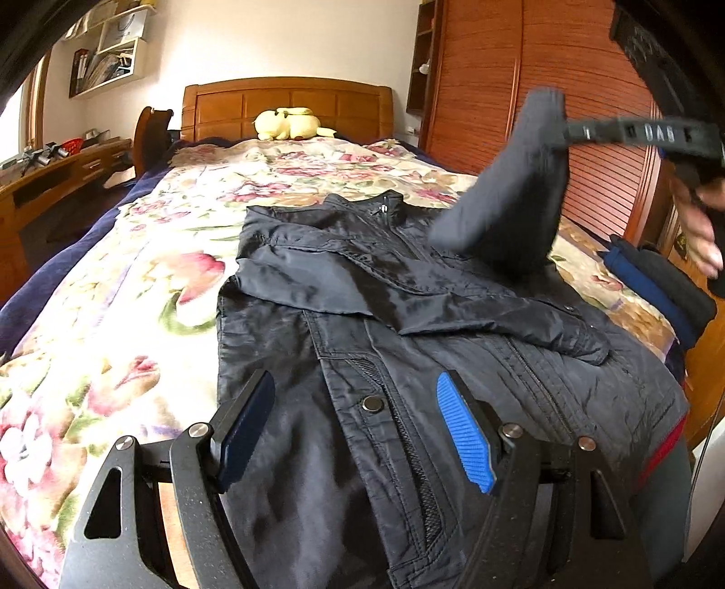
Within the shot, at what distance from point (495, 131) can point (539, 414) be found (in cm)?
132.6

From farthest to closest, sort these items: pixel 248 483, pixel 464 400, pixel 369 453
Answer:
1. pixel 369 453
2. pixel 248 483
3. pixel 464 400

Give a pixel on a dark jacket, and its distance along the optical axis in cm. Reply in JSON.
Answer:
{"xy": [408, 326], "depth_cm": 26.1}

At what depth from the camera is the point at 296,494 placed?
0.118 m

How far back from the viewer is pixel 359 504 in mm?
120

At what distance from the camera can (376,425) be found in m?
0.173

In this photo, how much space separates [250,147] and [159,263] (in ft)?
3.855

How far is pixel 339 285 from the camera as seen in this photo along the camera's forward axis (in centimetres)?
28.8

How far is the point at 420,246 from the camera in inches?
17.68

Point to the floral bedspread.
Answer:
[113,317]

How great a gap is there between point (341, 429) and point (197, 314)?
0.203m

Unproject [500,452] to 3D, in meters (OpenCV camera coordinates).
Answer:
(0.040, 0.041, 0.063)

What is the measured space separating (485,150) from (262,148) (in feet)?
3.637

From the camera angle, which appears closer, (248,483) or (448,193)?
(248,483)

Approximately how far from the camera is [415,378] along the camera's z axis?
206 mm

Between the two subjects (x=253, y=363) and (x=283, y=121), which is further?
(x=283, y=121)

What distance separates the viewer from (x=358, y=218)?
489 mm

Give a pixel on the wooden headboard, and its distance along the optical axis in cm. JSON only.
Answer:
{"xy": [286, 100], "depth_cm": 139.5}

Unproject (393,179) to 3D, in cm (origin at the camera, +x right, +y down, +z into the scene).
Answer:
(11.8, -40.6, 83.0)

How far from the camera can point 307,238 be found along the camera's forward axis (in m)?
0.356
